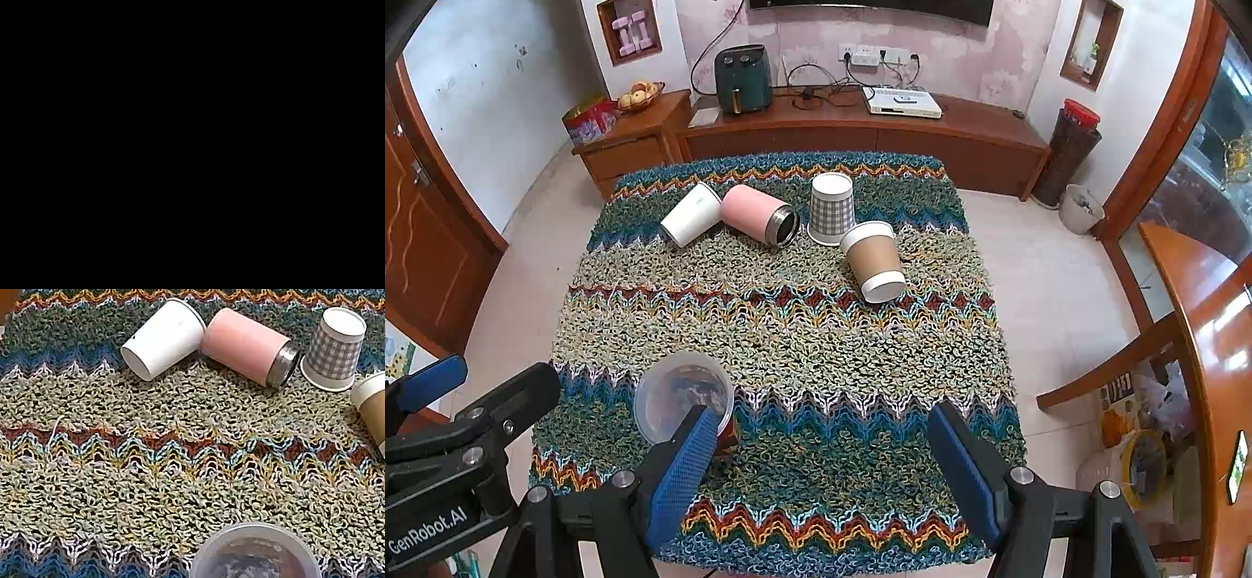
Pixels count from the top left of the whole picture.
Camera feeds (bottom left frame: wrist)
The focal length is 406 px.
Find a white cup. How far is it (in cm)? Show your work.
Location: (162, 339)
Edge pixels: (144, 322), (182, 359)
Span in pixels = sqrt((182 - 144)^2 + (359 - 322)^2) = 53 px
Real span ≈ 6.0 cm
Distance from the camera = focal length * real span / span in pixels = 406 * 6.0 / 53 = 46.0 cm
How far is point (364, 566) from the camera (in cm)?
37.4
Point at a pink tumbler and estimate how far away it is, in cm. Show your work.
Location: (248, 348)
Edge pixels: (207, 327), (293, 370)
Span in pixels = sqrt((293 - 207)^2 + (370 - 327)^2) = 96 px
Real span ≈ 10.7 cm
Distance from the camera = focal length * real span / span in pixels = 406 * 10.7 / 96 = 45.3 cm
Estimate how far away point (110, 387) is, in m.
0.460
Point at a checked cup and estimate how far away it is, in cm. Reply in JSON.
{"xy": [335, 348], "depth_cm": 42.1}
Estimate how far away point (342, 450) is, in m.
0.426
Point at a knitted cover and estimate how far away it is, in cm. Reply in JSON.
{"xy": [132, 485], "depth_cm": 40.4}
